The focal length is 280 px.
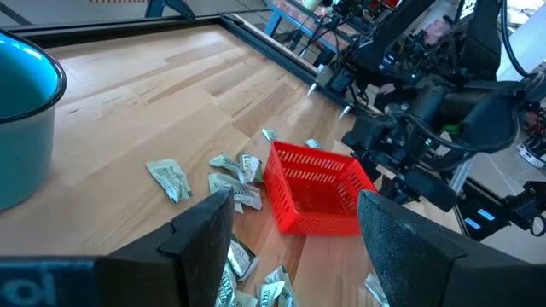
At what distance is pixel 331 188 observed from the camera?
1.385 feet

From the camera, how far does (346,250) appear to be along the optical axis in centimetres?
35.1

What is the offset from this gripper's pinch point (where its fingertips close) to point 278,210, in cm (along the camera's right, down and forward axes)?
(-0.6, 4.4, 21.4)

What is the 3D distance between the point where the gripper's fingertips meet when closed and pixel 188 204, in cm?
20.4

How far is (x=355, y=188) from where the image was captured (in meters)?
0.402

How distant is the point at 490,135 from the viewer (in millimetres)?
290

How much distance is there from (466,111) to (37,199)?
424 mm

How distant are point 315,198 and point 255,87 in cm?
27.9

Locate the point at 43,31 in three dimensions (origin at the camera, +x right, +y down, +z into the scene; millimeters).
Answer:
(-284, -153, 336)

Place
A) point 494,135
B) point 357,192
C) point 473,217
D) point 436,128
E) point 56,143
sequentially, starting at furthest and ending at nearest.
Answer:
point 473,217 → point 357,192 → point 436,128 → point 494,135 → point 56,143

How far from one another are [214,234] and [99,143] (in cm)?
25.9

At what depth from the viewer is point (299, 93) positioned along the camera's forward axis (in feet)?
2.156

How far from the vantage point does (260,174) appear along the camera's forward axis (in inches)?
14.65

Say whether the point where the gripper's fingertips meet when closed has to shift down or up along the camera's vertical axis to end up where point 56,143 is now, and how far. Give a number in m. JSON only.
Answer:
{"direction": "up", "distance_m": 0.031}

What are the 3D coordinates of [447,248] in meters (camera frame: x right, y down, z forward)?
(0.040, 0.021, 0.064)

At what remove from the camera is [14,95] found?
210 millimetres

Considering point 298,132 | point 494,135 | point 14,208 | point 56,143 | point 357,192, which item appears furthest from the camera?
point 298,132

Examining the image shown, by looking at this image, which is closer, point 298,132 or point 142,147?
point 142,147

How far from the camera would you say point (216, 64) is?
54.9 centimetres

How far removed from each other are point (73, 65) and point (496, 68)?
53.6cm

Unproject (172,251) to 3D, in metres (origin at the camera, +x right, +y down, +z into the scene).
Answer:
(-0.023, 0.021, 0.061)

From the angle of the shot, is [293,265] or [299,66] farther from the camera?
[299,66]

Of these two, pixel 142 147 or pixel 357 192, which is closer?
pixel 142 147

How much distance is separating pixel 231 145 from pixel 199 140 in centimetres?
4.7

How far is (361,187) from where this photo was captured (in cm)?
39.7

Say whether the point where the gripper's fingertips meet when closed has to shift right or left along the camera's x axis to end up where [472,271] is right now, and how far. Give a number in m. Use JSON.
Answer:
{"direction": "right", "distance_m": 0.030}

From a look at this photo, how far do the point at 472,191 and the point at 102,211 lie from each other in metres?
0.887
